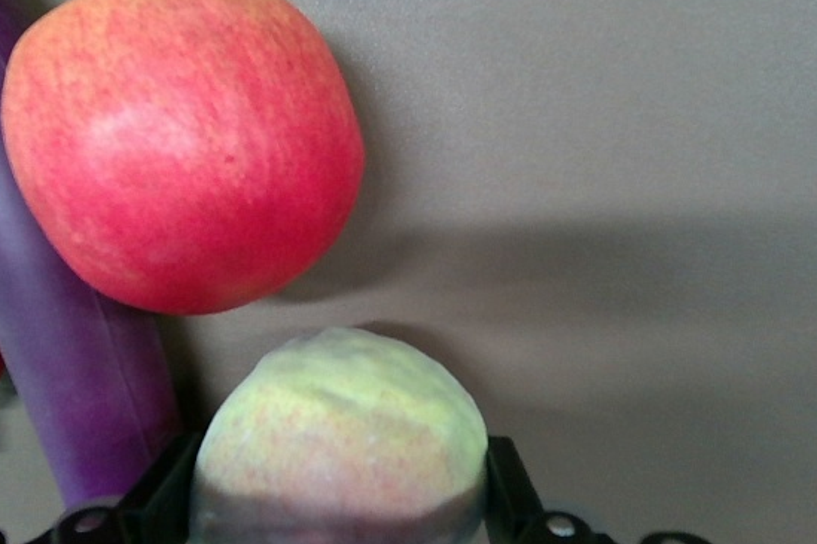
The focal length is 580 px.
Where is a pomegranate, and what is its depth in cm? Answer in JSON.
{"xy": [183, 144], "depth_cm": 10.2}
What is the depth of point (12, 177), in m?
0.141
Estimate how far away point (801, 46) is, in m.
0.154
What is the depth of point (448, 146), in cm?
16.7
